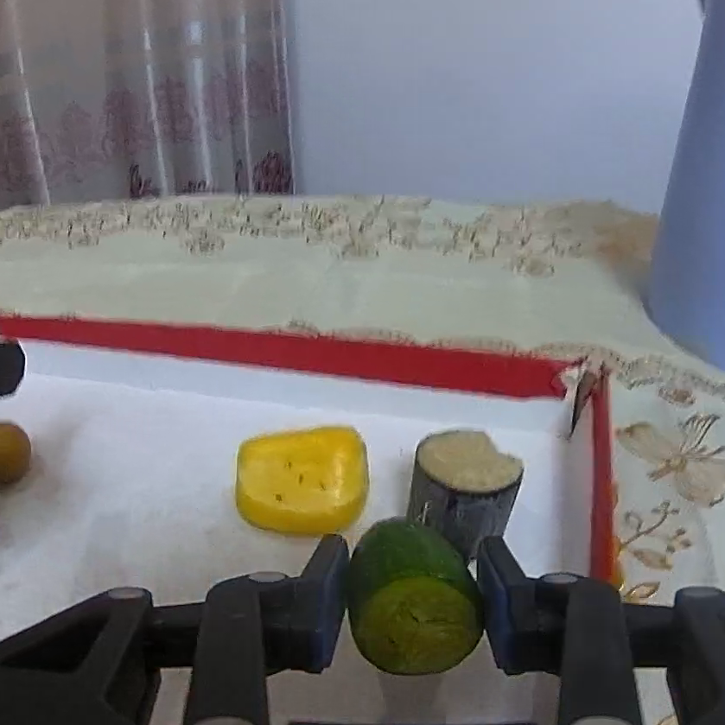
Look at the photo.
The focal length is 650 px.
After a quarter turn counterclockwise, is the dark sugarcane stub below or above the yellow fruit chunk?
above

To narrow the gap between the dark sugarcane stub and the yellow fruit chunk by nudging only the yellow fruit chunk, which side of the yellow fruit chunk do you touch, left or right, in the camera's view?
left

